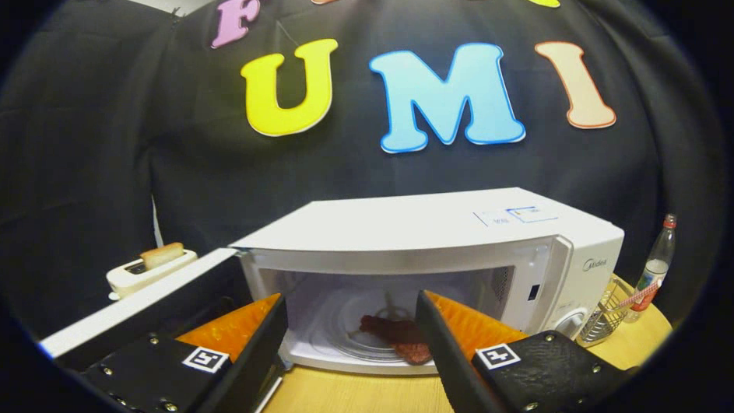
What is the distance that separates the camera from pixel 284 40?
1.980 feet

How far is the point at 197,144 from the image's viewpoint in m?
0.672

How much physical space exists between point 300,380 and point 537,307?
0.317 m

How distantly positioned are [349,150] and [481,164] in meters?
0.319

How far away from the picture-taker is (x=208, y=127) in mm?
662

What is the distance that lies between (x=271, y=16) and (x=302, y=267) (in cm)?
94.4

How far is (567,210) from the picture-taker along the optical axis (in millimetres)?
231

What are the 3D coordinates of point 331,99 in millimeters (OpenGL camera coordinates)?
(-90, 317, -603)

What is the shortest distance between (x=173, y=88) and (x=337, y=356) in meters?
1.077

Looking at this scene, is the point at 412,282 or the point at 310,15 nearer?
the point at 412,282

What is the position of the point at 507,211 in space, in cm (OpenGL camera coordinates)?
(16.4, -0.8, -26.6)

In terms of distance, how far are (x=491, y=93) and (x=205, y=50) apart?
0.984m

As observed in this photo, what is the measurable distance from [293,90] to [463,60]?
468 mm

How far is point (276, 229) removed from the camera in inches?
11.56

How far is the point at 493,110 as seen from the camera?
50.0 centimetres

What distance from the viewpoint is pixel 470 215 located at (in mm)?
268

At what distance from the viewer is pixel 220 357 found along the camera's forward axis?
0.214 feet

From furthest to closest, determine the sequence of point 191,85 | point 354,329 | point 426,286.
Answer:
point 191,85
point 426,286
point 354,329

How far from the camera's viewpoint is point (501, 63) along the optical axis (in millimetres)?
473

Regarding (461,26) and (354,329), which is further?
(461,26)

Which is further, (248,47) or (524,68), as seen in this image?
(248,47)

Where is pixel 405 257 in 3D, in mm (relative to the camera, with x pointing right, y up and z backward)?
(30, -46, -192)

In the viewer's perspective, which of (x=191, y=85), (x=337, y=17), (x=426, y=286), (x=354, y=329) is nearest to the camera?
(x=354, y=329)
